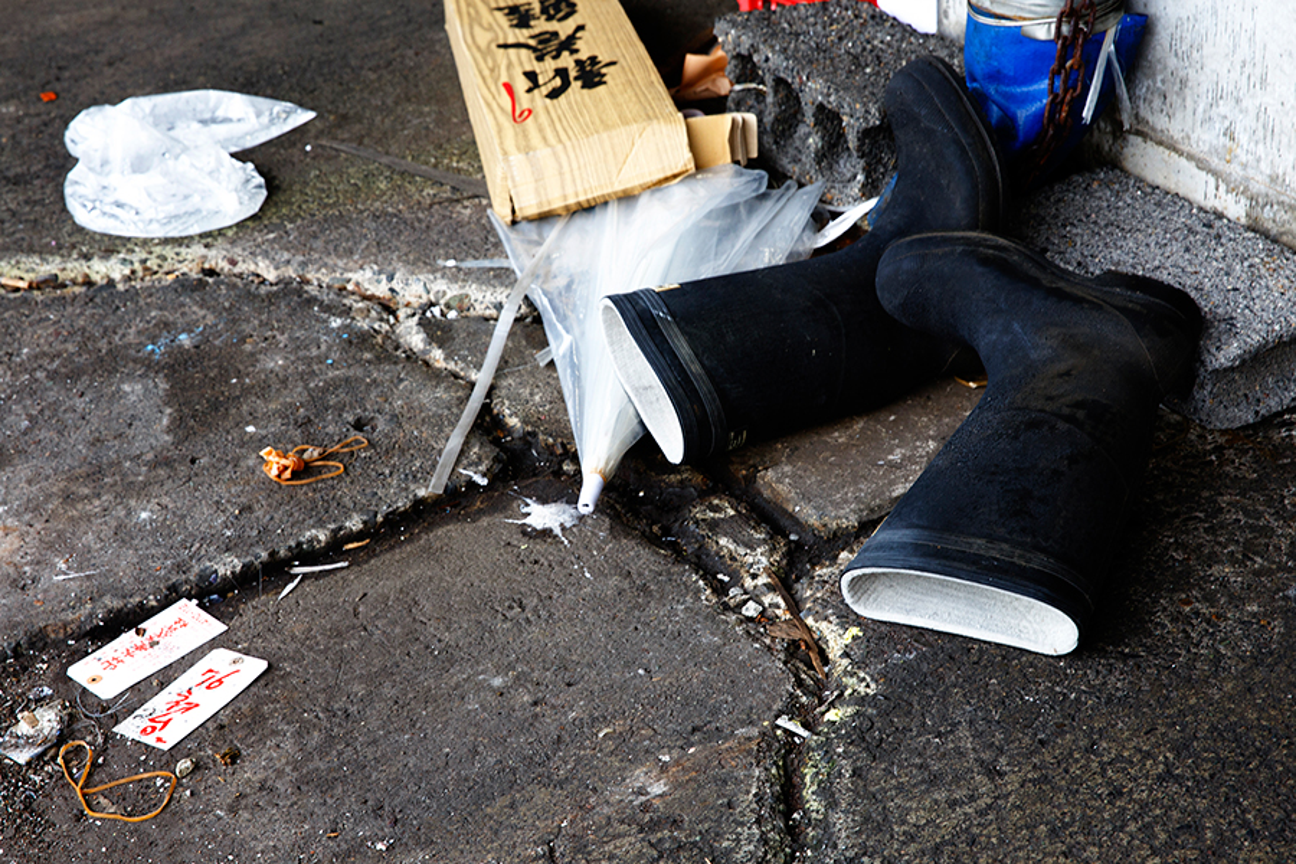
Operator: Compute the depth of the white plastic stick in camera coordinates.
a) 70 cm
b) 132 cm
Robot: b)
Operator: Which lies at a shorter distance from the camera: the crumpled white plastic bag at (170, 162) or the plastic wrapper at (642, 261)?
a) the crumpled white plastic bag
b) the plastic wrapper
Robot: b)
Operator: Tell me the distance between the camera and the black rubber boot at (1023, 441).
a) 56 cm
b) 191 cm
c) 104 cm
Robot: c)
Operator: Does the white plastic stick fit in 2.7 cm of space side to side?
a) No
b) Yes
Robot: b)
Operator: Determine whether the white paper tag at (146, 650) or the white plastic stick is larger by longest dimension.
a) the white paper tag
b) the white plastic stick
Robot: b)
